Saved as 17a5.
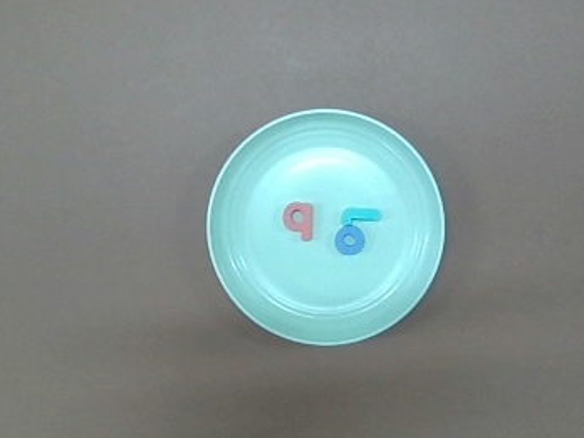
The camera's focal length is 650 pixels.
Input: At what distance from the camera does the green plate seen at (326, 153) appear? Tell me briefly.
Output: About 55.3 cm from the camera.
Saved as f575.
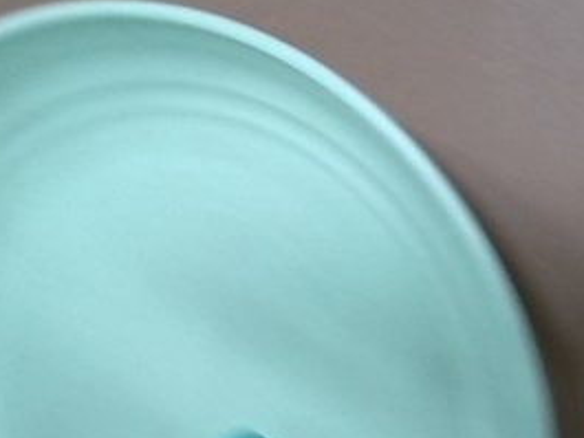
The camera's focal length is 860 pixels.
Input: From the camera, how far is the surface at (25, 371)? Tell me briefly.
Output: That's 22.1 cm.
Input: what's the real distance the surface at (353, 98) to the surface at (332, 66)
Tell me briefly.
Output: 3.2 cm or so.
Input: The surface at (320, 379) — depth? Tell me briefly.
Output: It's roughly 19.0 cm from the lens.
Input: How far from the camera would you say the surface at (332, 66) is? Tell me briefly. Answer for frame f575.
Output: Its depth is about 19.4 cm.
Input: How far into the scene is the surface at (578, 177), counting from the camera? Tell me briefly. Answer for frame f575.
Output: Looks like 17.3 cm.
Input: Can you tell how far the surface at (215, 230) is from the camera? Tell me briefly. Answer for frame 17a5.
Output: About 54.6 cm from the camera.
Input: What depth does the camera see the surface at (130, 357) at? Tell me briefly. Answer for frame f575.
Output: Estimated at 21.0 cm.
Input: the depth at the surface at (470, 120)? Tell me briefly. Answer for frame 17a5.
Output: About 55.2 cm from the camera.
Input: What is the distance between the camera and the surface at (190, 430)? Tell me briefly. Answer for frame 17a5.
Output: 58.4 cm.
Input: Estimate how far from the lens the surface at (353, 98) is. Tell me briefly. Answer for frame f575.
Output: Close to 16.4 cm.
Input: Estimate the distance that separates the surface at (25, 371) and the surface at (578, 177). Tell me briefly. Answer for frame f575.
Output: Straight line: 14.3 cm.
